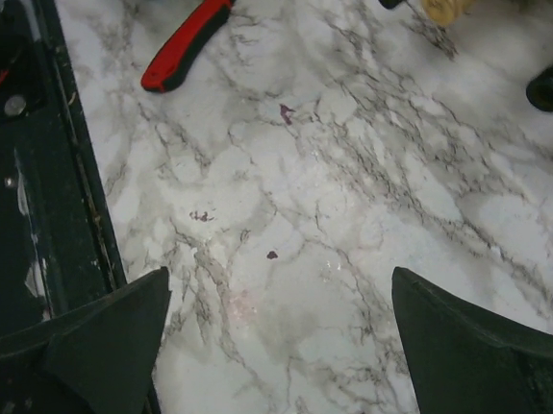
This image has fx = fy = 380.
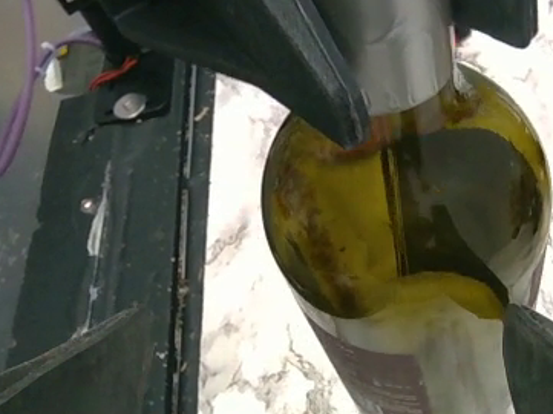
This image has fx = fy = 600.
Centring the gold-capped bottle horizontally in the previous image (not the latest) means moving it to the left.
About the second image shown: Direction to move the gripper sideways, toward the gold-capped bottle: right.
